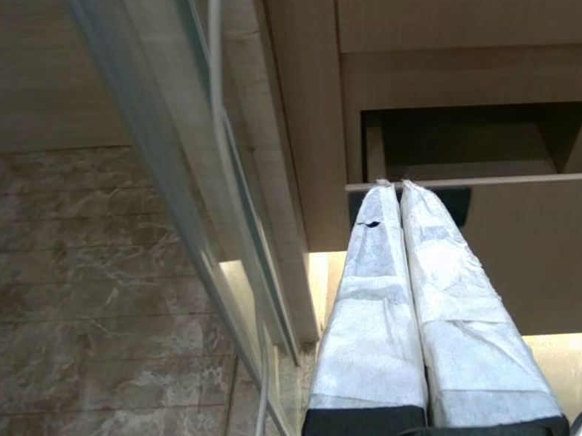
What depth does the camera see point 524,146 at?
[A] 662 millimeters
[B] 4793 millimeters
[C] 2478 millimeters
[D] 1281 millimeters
A
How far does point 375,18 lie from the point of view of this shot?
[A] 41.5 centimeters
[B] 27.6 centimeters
A
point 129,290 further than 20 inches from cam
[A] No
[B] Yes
B
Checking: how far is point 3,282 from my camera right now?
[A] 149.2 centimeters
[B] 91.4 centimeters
B
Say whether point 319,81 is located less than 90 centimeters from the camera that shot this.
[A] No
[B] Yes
B
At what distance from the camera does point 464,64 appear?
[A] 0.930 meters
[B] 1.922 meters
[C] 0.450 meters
C
